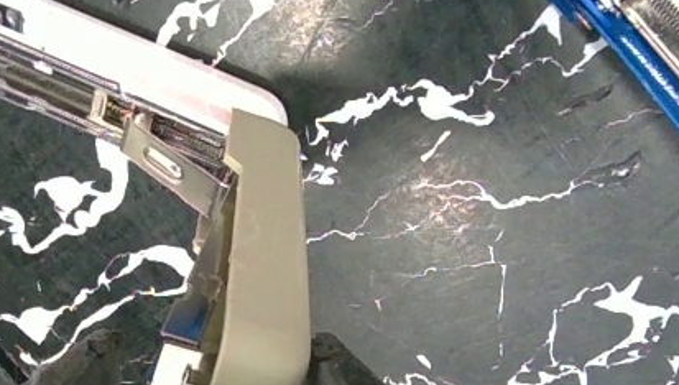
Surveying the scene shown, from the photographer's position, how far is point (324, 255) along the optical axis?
9.07 inches

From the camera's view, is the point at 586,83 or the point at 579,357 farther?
the point at 579,357

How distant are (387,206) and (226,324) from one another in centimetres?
10.9

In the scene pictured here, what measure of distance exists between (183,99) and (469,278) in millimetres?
101

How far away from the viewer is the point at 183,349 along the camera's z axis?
12.0cm

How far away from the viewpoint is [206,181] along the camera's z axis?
0.175 metres

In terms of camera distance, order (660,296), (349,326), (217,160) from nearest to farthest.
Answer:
(217,160), (660,296), (349,326)

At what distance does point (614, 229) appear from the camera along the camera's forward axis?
0.210 meters

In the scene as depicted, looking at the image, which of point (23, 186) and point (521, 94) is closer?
point (521, 94)

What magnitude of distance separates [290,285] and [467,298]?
108 mm

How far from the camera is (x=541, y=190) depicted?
0.210 m

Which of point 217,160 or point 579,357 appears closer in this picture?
point 217,160

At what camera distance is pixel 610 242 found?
8.34 inches

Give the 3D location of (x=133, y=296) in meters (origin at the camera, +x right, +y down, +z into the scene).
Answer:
(-0.075, 0.038, 0.251)

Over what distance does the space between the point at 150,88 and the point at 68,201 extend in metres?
0.066

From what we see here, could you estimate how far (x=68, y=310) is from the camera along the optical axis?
0.852 feet

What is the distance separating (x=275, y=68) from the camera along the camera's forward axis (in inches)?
8.26

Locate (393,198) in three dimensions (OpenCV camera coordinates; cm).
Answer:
(1.5, 0.2, 21.8)

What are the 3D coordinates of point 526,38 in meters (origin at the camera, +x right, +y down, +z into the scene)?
(0.047, -0.039, 0.195)

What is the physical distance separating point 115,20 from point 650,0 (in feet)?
0.462

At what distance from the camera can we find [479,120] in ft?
0.673

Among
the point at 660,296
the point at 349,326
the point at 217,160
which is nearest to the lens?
the point at 217,160

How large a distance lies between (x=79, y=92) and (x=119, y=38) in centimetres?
1.9
